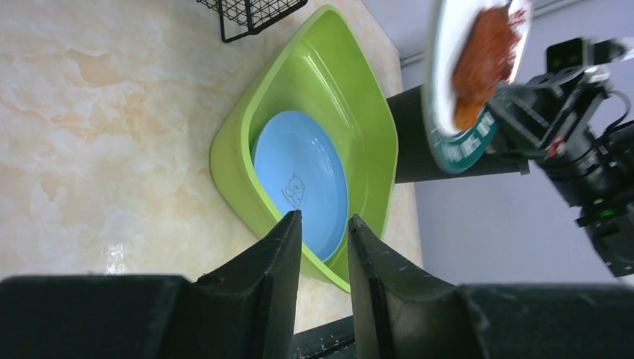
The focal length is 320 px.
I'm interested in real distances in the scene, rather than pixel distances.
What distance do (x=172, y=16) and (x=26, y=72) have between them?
0.149 meters

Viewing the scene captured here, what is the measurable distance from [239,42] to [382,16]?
58.5 cm

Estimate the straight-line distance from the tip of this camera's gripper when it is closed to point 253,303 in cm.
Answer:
9.6

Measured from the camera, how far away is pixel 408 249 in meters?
0.774

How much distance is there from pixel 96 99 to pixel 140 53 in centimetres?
6.4

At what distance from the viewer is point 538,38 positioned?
0.825 m

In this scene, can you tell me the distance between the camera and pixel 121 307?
3.2 centimetres

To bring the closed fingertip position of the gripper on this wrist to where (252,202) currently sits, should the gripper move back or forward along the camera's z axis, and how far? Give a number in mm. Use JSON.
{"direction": "forward", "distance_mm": 155}

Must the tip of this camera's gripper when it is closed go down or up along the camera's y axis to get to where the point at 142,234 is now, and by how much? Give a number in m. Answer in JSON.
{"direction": "down", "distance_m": 0.026}

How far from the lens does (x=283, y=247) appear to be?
0.100 metres

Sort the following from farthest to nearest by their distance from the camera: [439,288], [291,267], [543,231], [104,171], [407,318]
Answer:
[543,231] → [104,171] → [291,267] → [439,288] → [407,318]

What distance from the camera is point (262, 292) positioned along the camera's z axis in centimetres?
6.5

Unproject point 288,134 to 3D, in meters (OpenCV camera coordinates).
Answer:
(-0.045, -0.060, 0.429)

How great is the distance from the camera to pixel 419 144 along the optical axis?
0.608 m

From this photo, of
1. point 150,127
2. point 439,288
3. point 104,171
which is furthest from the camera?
point 150,127

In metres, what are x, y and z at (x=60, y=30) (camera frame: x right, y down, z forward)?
(-0.196, -0.112, 0.239)

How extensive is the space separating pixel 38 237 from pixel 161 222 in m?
0.085

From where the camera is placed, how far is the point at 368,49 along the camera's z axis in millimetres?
783

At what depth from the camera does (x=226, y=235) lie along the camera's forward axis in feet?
1.102

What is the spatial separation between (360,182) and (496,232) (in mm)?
457

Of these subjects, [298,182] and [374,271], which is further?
[298,182]

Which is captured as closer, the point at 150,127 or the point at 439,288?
the point at 439,288

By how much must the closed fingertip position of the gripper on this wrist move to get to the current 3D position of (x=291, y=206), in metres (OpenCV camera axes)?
(-0.040, 0.015, 0.268)

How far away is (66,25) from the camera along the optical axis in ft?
0.799

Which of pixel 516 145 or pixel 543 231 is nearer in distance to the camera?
pixel 516 145

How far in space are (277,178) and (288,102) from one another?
126 mm

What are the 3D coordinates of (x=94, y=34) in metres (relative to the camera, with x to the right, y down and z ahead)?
(-0.185, -0.118, 0.259)
